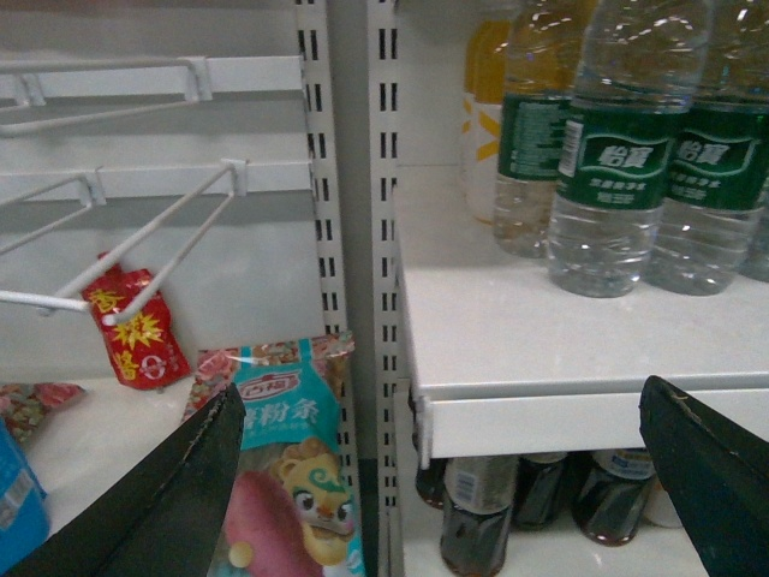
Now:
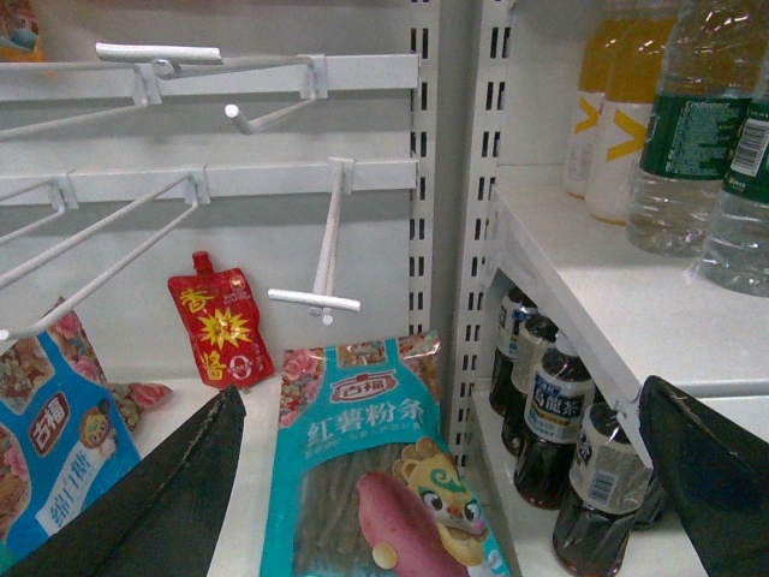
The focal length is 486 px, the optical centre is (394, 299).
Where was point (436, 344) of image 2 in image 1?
[350, 344]
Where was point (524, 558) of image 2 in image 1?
[411, 557]
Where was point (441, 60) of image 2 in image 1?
[336, 61]
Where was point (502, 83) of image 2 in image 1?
[394, 84]
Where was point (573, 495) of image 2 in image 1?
[448, 496]
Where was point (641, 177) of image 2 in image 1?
[495, 177]
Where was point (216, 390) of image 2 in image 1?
[132, 389]
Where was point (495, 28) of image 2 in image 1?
[382, 29]
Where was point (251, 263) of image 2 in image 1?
[158, 264]
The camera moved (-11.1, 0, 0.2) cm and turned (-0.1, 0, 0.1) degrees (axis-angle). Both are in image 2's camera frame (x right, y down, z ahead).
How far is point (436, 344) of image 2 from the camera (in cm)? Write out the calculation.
In image 1: (350, 344)
Lens distortion: small
With the camera's turn undone = (350, 344) rotated by (0.1, 0, -0.1) degrees = (350, 343)
Shift in x = 350 - 436 = -86 px
Pixels from centre = 350 - 394 = -44 px
Depth = (focal length · move right - pixels from centre · move ahead) / shift = (486 · (-11.1) - (-44) · 0.2) / (-86) = (-5394.6 - (-8.8)) / (-86) = -5385.8 / (-86) = 62.6 cm
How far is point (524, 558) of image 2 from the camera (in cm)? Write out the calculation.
In image 1: (411, 557)
Lens distortion: small
With the camera's turn undone = (411, 557) rotated by (0.1, 0, -0.1) degrees = (411, 556)
Shift in x = 411 - 524 = -113 px
Pixels from centre = 411 - 394 = 17 px
Depth = (focal length · move right - pixels from centre · move ahead) / shift = (486 · (-11.1) - 17 · 0.2) / (-113) = (-5394.6 - 3.4) / (-113) = -5398 / (-113) = 47.8 cm
